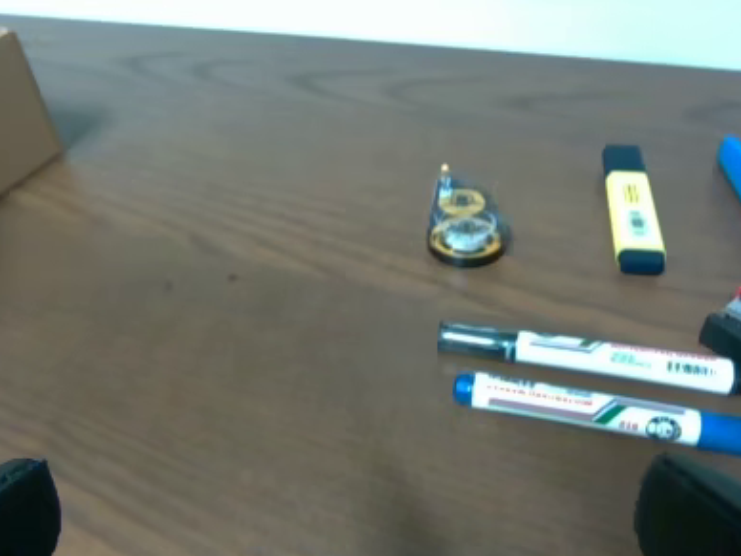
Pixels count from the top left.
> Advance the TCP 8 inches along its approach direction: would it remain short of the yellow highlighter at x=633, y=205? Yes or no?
yes
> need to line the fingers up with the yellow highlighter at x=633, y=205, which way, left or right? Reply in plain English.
The yellow highlighter at x=633, y=205 lies to the gripper's right.
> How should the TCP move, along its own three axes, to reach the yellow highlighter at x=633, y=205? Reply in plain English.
Shift 6.8 inches right, 1.7 inches down and 11.0 inches forward.
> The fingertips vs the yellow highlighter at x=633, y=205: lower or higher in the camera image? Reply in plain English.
The fingertips are lower in the camera image.
